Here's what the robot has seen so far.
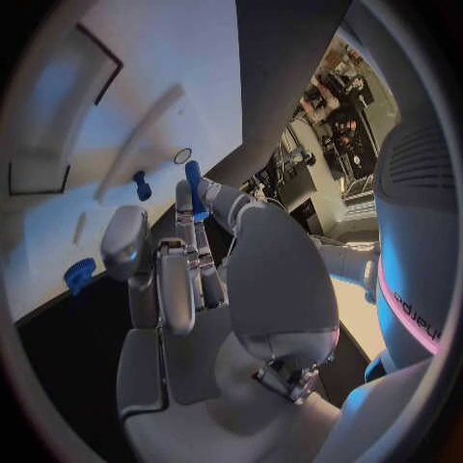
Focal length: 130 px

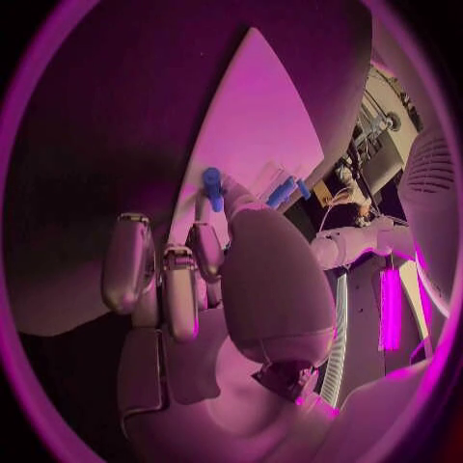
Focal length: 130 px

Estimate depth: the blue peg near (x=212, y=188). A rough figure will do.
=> 4 in
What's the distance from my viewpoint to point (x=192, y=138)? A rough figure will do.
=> 3 in
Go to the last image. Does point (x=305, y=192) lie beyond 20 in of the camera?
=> No
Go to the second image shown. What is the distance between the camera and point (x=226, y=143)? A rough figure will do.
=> 4 in
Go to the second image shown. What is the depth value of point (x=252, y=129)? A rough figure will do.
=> 4 in
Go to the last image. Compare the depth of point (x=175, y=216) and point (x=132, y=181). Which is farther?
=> Point (x=175, y=216)
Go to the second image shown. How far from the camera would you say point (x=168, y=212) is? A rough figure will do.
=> 5 in
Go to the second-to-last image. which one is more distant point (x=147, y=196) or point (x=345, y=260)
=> Point (x=345, y=260)
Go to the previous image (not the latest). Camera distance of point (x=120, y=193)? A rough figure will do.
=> 4 in
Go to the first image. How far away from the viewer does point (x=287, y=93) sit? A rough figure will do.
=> 6 in
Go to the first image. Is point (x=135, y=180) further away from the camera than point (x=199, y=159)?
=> No
